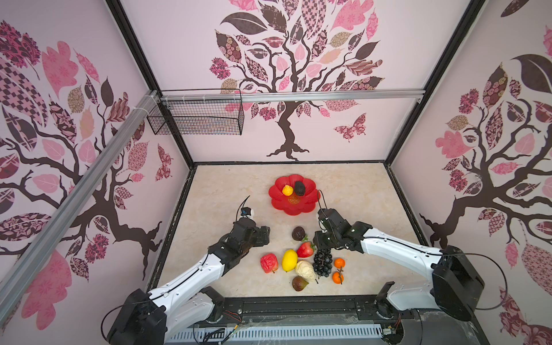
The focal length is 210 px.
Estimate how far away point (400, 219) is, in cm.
100.1
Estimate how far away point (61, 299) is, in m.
0.53
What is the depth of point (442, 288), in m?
0.43
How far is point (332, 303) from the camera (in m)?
0.78
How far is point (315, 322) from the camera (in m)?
0.74
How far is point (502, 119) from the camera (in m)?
0.64
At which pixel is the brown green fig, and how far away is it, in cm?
(299, 283), 77.3 cm
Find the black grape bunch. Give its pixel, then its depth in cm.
(323, 259), 84.3 cm
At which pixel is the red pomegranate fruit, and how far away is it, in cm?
(269, 262), 80.8 cm
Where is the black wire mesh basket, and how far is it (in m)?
(166, 118), 0.983 m
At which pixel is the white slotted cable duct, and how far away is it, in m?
(185, 336), 0.710 m
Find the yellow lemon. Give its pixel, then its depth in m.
(290, 258), 0.832 m
